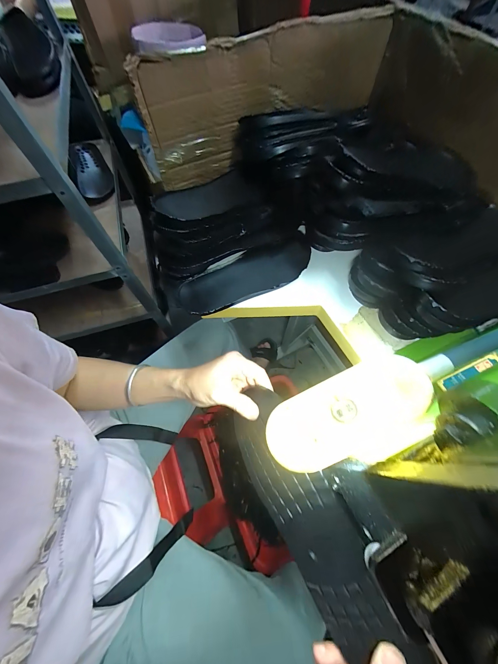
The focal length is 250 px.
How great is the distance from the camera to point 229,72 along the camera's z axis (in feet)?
1.486

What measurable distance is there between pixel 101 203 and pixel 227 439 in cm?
83.3

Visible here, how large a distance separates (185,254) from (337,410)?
40.9 centimetres

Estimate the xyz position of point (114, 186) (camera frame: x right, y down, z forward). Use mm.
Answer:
(-422, -454, 796)

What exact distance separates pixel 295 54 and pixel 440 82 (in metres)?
0.267

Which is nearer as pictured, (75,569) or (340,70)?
(75,569)

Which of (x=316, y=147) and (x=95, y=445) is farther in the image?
(x=316, y=147)

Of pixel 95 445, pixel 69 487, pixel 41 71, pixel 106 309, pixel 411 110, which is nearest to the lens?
pixel 69 487

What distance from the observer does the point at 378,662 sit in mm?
190

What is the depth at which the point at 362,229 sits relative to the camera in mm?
389

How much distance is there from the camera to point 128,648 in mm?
351

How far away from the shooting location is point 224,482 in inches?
31.23

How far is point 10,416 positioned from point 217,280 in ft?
1.150

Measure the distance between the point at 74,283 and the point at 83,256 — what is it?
0.106 meters

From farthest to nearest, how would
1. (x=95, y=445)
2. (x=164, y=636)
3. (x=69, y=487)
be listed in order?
(x=164, y=636) > (x=95, y=445) > (x=69, y=487)

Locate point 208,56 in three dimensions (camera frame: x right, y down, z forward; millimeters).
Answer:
(-65, -440, 406)

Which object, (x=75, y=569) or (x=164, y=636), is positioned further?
(x=164, y=636)

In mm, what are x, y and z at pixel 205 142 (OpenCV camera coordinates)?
(-85, -371, 498)

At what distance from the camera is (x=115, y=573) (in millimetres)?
330

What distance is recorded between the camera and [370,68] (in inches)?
20.63

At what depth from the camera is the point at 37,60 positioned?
0.588 metres

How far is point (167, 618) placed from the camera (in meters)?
0.389

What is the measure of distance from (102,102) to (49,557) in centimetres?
111.7
